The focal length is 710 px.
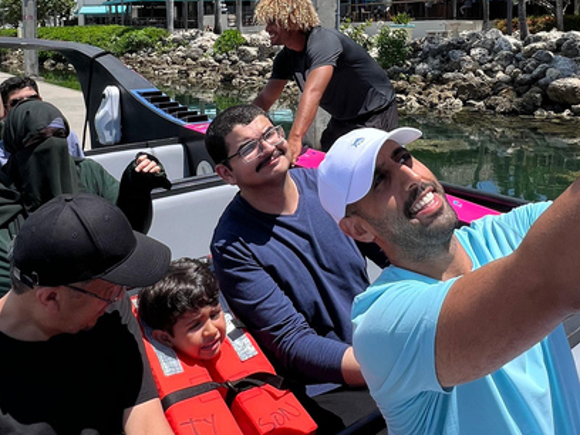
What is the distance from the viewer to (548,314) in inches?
32.5

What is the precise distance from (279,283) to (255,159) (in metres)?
0.42

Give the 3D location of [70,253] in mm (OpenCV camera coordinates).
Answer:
(-427, 70, 1371)

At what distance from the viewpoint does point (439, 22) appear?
28.5 metres

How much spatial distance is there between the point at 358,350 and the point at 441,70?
63.0 ft

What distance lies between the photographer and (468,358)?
36.2 inches

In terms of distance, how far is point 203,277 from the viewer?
1.87m

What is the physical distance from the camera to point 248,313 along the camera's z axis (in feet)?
6.35

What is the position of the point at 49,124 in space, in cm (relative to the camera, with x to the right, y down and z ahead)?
(-85, -33, 248)

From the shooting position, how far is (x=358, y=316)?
1144 mm

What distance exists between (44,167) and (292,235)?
3.16 ft

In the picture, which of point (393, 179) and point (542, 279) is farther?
point (393, 179)

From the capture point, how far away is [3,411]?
1384 millimetres

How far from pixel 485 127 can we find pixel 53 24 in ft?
164

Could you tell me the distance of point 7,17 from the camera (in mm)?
48305

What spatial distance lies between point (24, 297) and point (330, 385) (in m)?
0.90

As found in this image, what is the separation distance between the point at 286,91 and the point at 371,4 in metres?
17.6

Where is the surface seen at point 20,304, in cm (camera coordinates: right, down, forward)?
(-56, 18, 146)

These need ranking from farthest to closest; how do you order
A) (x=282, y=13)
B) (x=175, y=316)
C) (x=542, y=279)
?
1. (x=282, y=13)
2. (x=175, y=316)
3. (x=542, y=279)

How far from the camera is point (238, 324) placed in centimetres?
202

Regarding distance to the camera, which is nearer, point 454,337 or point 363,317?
point 454,337

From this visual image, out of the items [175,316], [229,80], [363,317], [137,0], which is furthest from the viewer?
[137,0]

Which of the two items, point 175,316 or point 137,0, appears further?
point 137,0
